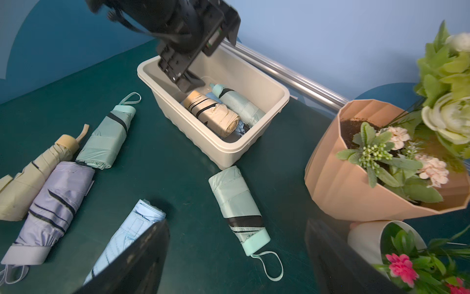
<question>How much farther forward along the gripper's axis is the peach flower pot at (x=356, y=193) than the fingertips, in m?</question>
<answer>0.138 meters</answer>
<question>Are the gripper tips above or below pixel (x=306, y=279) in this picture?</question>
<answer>above</answer>
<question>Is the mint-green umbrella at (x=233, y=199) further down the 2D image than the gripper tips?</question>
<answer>no</answer>
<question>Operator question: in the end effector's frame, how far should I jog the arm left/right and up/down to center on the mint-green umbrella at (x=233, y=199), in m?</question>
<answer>0.004 meters to the left / 0.169 meters down</answer>
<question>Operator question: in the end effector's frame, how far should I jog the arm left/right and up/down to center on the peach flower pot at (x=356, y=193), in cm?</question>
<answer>19.2 centimeters to the right / 10.1 centimeters down</answer>
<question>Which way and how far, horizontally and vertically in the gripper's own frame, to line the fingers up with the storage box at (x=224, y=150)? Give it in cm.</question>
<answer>2.0 centimeters to the left / 5.2 centimeters down</answer>
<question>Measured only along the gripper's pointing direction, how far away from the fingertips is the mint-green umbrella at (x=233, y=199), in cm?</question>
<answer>19.4 centimeters</answer>
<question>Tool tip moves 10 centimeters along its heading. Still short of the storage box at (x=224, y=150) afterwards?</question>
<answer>yes</answer>
